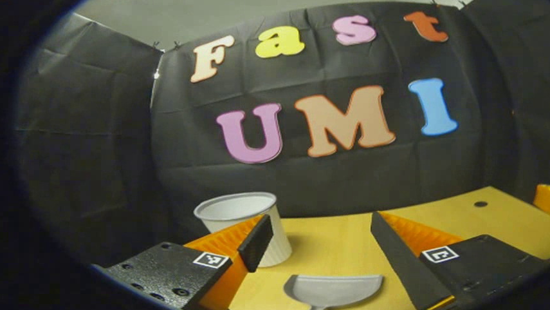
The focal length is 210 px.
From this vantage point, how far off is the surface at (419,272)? 0.057 m.
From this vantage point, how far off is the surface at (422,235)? 0.085 m.
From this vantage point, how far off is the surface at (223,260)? 0.079 m.
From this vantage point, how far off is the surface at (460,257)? 0.048 m.
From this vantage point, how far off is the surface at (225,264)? 0.078 m.
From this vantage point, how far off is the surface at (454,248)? 0.056 m.
